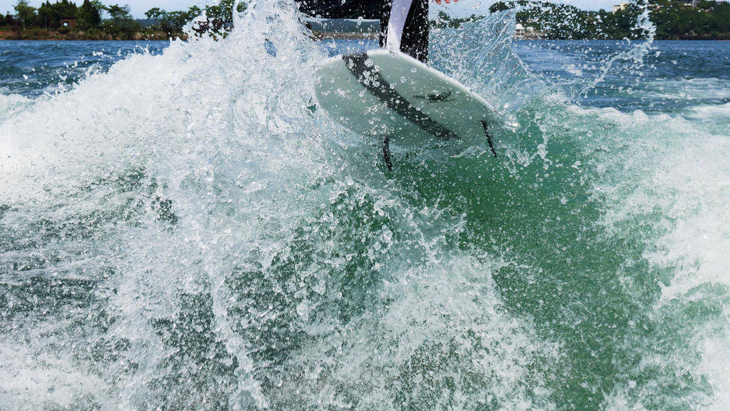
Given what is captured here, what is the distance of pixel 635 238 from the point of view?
12.4 ft

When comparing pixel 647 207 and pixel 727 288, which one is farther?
pixel 647 207

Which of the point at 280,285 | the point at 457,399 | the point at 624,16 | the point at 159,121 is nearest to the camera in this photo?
the point at 457,399

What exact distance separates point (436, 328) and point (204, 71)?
2270mm

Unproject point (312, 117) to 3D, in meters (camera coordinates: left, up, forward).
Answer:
(0.35, 0.58, 4.39)

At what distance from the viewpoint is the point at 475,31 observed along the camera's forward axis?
5832mm

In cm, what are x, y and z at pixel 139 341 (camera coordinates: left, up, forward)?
(110, -65, 326)

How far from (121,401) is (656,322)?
245 centimetres

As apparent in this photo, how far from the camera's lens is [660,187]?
4043 millimetres

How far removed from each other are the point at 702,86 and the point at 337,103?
1127 cm

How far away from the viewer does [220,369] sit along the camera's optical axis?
315 cm

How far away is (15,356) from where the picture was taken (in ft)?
10.2

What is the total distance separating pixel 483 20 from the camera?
19.0 feet

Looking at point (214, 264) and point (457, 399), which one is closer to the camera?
point (457, 399)

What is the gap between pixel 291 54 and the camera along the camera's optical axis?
426 cm

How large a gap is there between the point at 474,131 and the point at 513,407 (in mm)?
2002

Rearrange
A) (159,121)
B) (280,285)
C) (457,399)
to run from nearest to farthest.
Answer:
(457,399) → (280,285) → (159,121)

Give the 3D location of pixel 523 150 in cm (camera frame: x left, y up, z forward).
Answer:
(-116, 42, 506)

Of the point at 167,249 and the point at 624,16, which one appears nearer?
the point at 167,249

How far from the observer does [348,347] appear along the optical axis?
326 centimetres

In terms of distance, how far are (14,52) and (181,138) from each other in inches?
728

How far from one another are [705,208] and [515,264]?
1.02 meters

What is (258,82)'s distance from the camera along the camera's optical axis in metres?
4.19
